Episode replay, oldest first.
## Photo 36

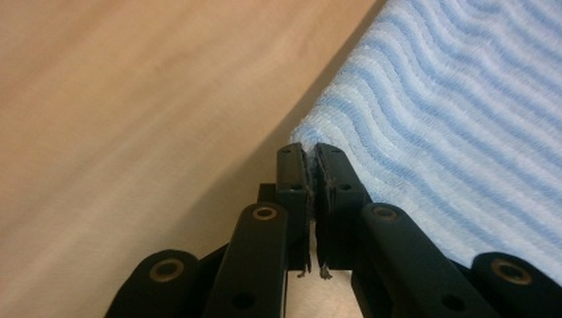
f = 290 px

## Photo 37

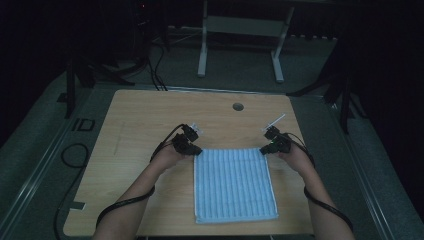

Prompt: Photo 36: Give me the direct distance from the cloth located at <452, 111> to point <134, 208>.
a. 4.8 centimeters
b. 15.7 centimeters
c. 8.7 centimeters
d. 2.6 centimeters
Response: b

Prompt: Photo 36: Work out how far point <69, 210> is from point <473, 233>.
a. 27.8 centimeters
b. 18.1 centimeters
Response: b

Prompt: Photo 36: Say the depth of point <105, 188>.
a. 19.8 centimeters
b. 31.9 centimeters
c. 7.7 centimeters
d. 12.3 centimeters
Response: d

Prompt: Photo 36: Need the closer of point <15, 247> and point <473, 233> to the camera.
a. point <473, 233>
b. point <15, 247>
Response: b

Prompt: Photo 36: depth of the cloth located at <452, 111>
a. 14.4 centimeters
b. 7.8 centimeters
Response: a

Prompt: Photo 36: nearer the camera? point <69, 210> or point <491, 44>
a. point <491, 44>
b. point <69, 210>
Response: b

